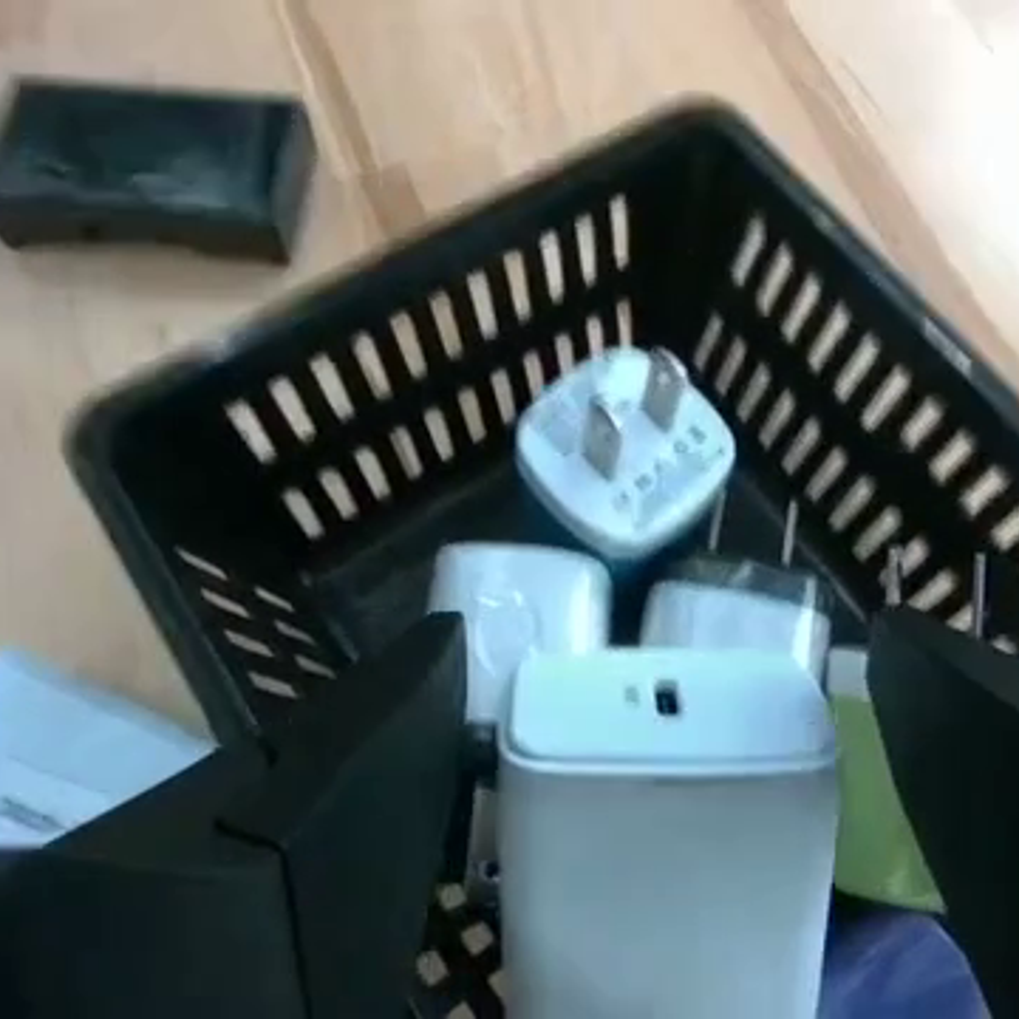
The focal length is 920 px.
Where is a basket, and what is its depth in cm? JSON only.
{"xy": [298, 457], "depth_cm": 14.7}
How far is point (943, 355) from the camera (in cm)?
13.3
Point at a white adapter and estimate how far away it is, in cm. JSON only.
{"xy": [624, 440], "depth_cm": 14.0}
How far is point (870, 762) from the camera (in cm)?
11.7
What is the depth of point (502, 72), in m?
0.225
